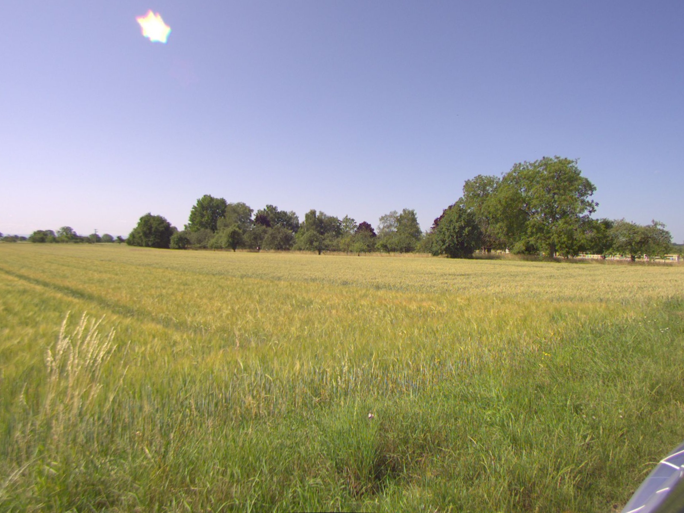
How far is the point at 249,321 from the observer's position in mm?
9023

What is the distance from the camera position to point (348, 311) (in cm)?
1028

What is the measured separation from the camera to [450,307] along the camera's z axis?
10.5 meters

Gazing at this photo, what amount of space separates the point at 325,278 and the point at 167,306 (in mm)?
9960

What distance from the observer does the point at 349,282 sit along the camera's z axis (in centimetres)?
2002

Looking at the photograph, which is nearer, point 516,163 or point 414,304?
point 414,304

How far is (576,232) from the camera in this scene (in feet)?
184

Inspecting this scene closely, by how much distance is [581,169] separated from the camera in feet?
199

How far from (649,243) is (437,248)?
27463 mm

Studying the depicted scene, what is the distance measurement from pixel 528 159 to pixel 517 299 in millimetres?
58204

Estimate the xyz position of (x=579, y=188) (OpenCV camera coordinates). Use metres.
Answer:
(31.16, -8.59, 56.34)

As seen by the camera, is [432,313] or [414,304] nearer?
[432,313]

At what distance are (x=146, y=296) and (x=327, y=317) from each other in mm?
8065

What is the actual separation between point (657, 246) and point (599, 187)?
37.7ft

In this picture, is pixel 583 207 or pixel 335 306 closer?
pixel 335 306

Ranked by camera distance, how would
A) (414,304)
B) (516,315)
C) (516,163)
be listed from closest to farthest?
(516,315), (414,304), (516,163)

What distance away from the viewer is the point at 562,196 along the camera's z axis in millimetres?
56744

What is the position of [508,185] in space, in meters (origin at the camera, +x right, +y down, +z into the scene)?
(23.55, -9.61, 60.23)

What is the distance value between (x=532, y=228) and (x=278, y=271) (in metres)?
44.1

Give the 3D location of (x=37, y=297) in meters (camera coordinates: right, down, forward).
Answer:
(-9.28, 1.21, 12.76)

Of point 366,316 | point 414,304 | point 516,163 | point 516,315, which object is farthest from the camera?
point 516,163

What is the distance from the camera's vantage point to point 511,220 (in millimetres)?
63445

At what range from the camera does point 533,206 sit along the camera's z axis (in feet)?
210
